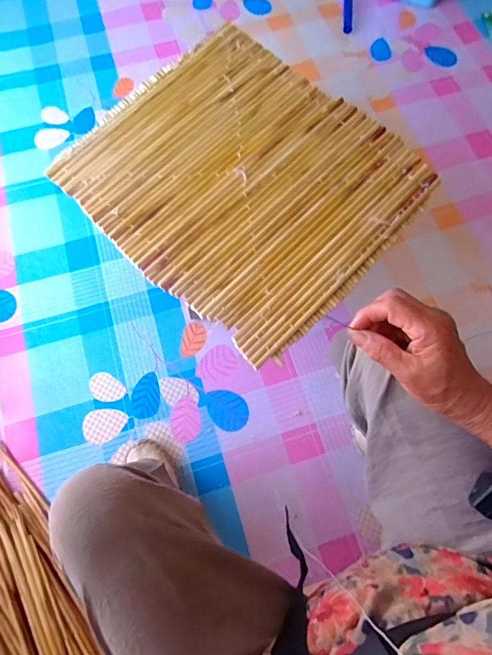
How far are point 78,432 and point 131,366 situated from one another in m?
0.154

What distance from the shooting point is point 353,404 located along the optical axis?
0.479m

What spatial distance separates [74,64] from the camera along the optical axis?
1058 mm

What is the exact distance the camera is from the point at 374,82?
1.051 meters

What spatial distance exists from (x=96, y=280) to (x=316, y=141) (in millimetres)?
512

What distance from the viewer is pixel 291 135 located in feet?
2.190

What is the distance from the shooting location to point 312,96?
68.6cm

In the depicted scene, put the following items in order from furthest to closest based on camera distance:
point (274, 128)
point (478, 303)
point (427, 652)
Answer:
point (478, 303)
point (274, 128)
point (427, 652)

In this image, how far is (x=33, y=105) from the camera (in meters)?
1.010

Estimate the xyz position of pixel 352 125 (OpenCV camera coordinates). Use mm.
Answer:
(169, -322, 676)

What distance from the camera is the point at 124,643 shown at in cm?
33.1

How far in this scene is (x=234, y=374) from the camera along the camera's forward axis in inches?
32.38

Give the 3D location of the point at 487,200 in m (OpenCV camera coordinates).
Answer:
(0.538, -0.283, 0.944)

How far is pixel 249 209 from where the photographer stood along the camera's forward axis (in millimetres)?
634

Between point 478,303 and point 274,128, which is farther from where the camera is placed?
point 478,303

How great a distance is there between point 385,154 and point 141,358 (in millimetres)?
566

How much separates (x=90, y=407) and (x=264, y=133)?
57.7 centimetres

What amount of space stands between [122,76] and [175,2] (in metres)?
0.291

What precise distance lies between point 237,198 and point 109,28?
812 mm

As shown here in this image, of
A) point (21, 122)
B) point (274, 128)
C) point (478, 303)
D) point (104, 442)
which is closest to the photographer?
point (274, 128)

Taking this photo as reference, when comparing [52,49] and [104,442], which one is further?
[52,49]

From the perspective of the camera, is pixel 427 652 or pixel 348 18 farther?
pixel 348 18

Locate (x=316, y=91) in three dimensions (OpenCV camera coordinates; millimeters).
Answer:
(113, -382, 686)
